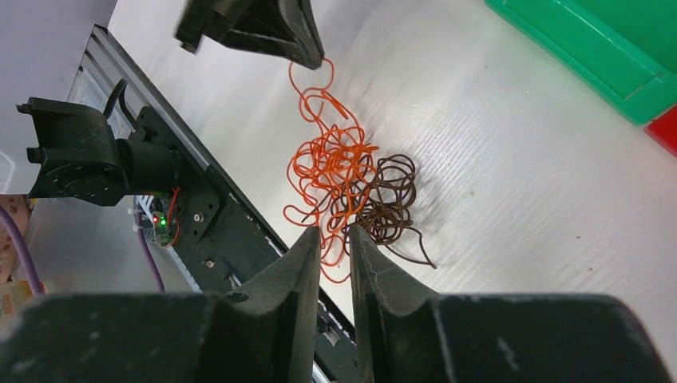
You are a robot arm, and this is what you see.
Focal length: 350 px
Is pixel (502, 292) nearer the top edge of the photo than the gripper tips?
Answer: no
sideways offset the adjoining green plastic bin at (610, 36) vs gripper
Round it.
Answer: right by 14 cm
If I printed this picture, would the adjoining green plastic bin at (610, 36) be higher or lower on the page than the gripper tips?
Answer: higher
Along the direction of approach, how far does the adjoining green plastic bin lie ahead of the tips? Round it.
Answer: 9 cm
